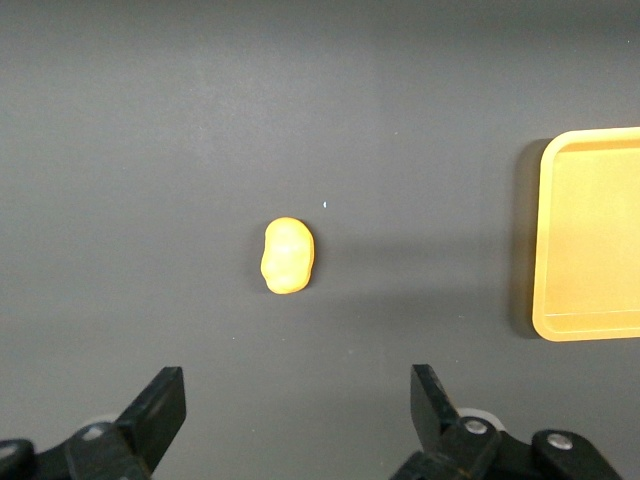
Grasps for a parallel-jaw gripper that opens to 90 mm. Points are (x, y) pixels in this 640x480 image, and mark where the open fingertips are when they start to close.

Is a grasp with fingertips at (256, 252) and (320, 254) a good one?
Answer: Yes

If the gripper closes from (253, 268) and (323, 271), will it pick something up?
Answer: Yes

